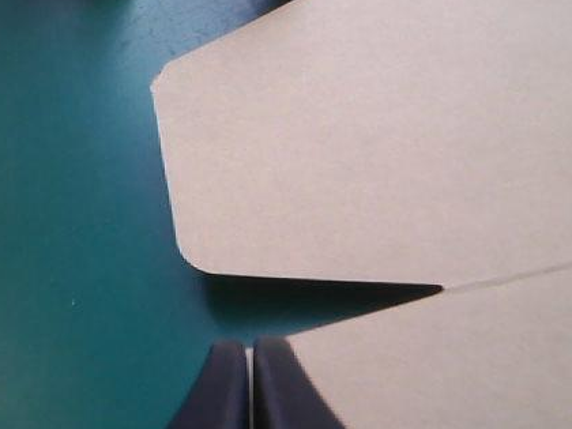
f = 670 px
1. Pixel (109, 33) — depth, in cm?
Around 40.0 centimetres
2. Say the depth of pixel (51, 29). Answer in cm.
Around 41.0 centimetres
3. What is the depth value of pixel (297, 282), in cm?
Around 29.5 centimetres
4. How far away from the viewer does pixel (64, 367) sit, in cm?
Around 28.7 centimetres
